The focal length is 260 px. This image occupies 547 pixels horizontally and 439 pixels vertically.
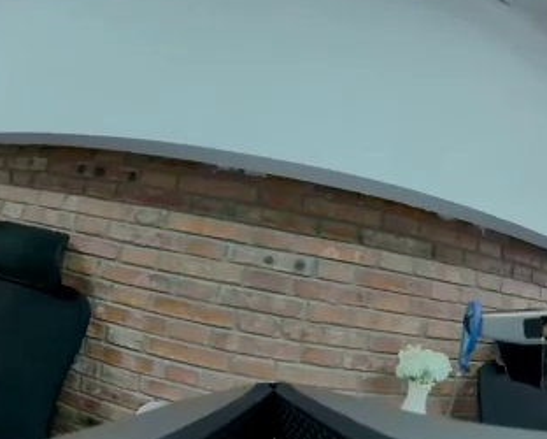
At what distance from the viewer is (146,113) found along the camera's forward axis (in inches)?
25.15

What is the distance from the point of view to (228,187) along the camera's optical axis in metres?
0.743

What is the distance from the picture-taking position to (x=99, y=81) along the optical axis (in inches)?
26.03

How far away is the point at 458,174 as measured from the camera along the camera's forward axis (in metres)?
0.654

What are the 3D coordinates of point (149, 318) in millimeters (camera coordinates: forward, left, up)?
(642, 336, -262)

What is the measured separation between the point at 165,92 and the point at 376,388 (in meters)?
1.000

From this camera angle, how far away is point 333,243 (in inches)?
28.40

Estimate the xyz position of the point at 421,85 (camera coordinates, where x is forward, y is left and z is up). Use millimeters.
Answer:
(722, -449, 421)

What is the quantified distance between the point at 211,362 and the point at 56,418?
564 millimetres

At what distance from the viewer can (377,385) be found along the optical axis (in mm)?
628

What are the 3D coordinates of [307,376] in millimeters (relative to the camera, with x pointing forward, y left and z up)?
(627, -93, -417)

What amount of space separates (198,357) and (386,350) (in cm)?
52.1

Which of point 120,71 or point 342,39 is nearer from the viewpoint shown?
point 120,71

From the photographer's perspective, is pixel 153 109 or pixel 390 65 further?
pixel 390 65

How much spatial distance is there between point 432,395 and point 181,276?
0.827 m

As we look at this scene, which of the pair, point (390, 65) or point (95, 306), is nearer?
point (95, 306)

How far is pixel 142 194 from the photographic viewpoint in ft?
2.381

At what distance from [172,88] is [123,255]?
0.475 meters

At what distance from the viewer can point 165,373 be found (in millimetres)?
607

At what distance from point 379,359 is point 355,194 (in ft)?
1.572

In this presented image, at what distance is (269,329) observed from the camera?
2.147 feet
